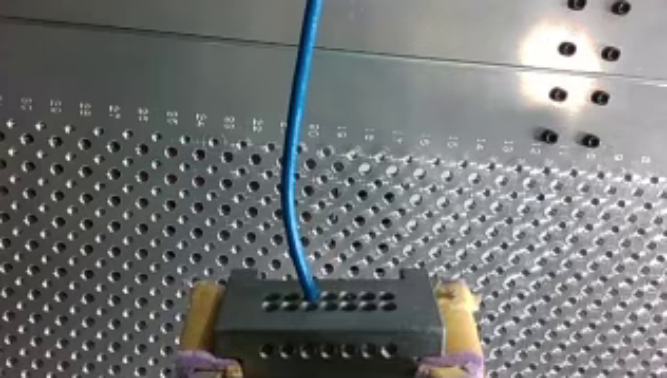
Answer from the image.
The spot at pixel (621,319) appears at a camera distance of 20 inches.
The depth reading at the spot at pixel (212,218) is 18 inches.
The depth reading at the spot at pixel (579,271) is 19 inches.
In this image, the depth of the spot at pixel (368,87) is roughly 17 inches.
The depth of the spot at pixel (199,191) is 18 inches.
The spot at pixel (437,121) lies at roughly 18 inches from the camera.
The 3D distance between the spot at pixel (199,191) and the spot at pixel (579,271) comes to 12 inches.
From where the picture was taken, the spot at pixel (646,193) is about 19 inches away.
